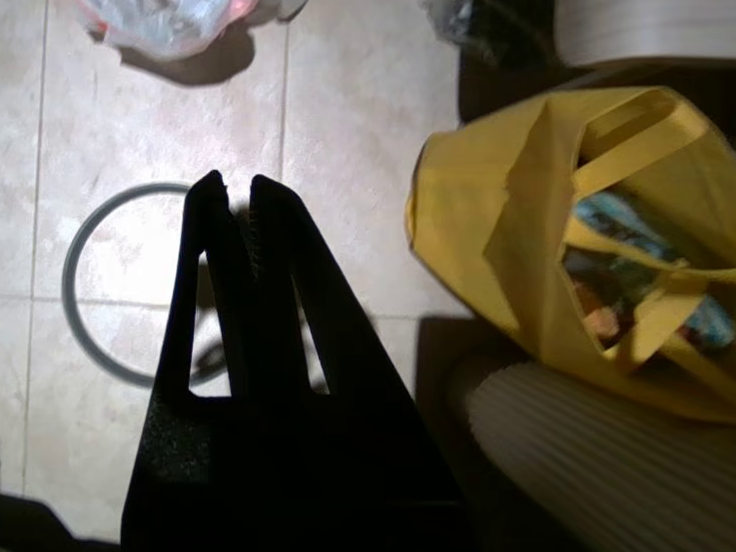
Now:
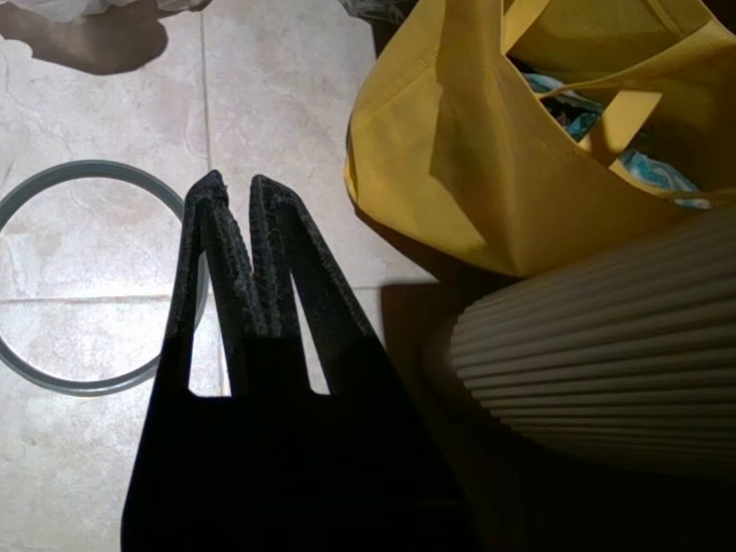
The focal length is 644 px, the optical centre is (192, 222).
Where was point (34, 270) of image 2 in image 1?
[117, 275]
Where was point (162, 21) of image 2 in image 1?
[249, 32]
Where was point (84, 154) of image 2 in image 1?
[165, 170]
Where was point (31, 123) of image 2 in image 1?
[117, 134]
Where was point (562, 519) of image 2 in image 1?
[536, 521]
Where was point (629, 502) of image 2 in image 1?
hidden
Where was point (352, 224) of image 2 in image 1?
[404, 258]
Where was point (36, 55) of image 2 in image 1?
[123, 62]
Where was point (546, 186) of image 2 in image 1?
[575, 343]
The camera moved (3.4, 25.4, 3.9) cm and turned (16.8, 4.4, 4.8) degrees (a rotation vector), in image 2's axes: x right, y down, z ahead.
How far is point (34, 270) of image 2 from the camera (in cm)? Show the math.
Match in image 1: (117, 275)
Lens distortion: small
Without the rotation = (117, 275) rotated by (-16.8, -4.4, -4.8) degrees = (72, 487)
Parallax in y = 487 − 270 = 217 px
Pixels from centre = 487 − 222 = 265 px
Depth = (focal length × move down − pixels from centre × move ahead) ÷ parallax = (644 × 25.4 − 265 × 3.9) ÷ 217 = (16357.6 − 1033.5) ÷ 217 = 15324.1 ÷ 217 = 70.6 cm
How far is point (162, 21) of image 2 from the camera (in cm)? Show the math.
Match in image 1: (249, 32)
Lens distortion: small
Without the rotation = (249, 32) rotated by (-16.8, -4.4, -4.8) degrees = (190, 224)
Parallax in y = 224 − 21 = 203 px
Pixels from centre = 224 − 222 = 2 px
Depth = (focal length × move down − pixels from centre × move ahead) ÷ parallax = (644 × 25.4 − 2 × 3.9) ÷ 203 = (16357.6 − 7.8) ÷ 203 = 16349.8 ÷ 203 = 80.5 cm
